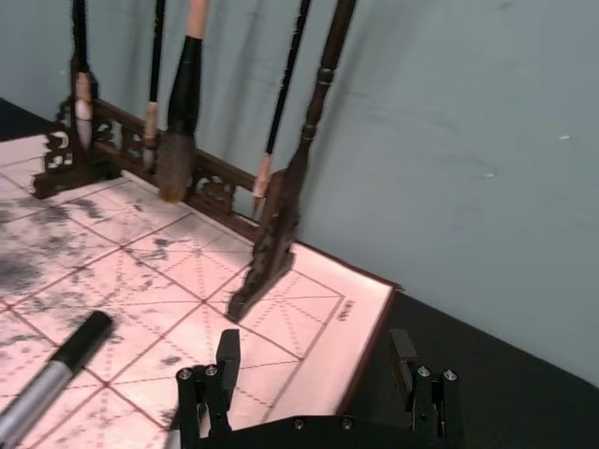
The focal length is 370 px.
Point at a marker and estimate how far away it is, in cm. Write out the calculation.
Position in the image: (51, 375)
Opposite edges: (40, 369), (64, 389)
Span in the image = √((64 - 40)² + (389 - 369)²) = 31 px
True span ≈ 1.9 cm
Distance = focal length · true span / span in the image = 370 · 1.9 / 31 = 22.7 cm
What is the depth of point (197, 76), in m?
0.285
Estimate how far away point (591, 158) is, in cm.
32.5
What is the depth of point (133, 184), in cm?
45.5
